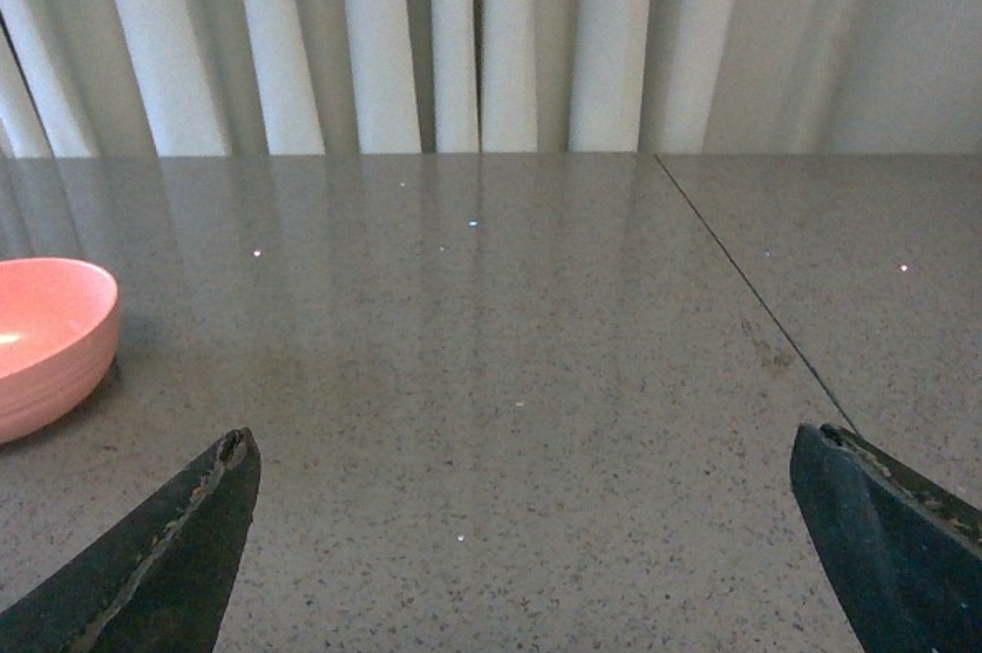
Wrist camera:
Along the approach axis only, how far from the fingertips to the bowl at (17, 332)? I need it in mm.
249 mm
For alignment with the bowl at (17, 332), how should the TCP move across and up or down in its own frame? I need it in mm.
267 mm left; 144 mm down
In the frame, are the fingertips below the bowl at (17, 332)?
yes
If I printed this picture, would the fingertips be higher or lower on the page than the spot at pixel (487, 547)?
higher
